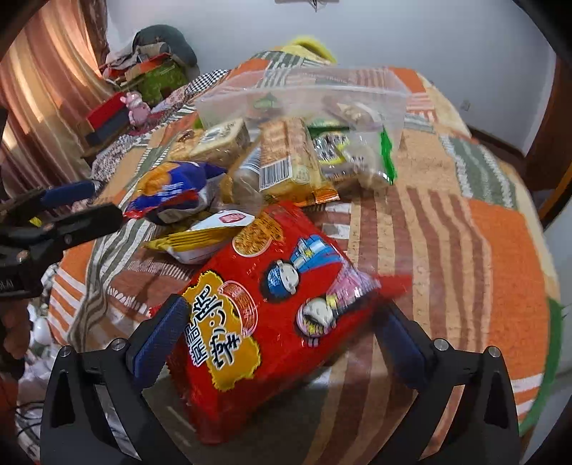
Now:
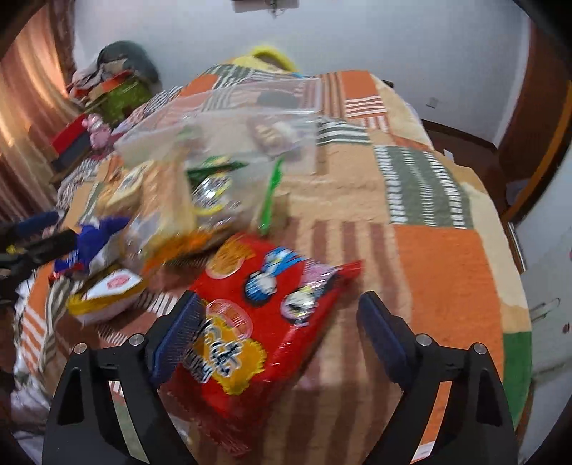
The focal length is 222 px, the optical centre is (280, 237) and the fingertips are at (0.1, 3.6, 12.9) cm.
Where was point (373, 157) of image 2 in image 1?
[440, 143]
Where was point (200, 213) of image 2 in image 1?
[322, 163]
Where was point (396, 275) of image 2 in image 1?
[477, 233]
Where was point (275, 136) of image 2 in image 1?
[361, 114]
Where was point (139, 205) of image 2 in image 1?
[236, 155]
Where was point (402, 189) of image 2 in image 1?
[466, 171]
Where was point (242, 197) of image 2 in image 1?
[363, 154]
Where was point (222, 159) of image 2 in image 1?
[333, 122]
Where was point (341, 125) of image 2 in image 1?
[406, 113]
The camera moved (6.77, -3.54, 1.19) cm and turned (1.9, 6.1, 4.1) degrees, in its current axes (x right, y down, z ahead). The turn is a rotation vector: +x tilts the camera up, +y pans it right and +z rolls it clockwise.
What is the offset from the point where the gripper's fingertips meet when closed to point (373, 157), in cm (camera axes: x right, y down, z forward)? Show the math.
Same point in image 1: (440, 143)
Lens distortion: too large to triangulate
Depth ~ 22.2 cm
Right of the camera ~ 10.5 cm
Down from the camera ~ -9.0 cm
From the fingertips = (right, down, depth) - fingertips = (10.5, -9.0, 22.2) - (0.1, 3.6, 12.9) = (10.4, -12.6, 9.3) cm
Between the fingers? no
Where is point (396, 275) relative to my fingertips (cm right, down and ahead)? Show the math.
Same point in image 1: (477, 233)
Lens distortion: too large to triangulate
Depth ~ 13.6 cm
Right of the camera ~ 8.0 cm
Down from the camera ~ 2.6 cm
From the fingertips = (right, down, depth) - fingertips = (8.0, 2.6, 13.6) - (0.1, 3.6, 12.9) = (7.9, -1.0, 0.7) cm
Between the fingers? no
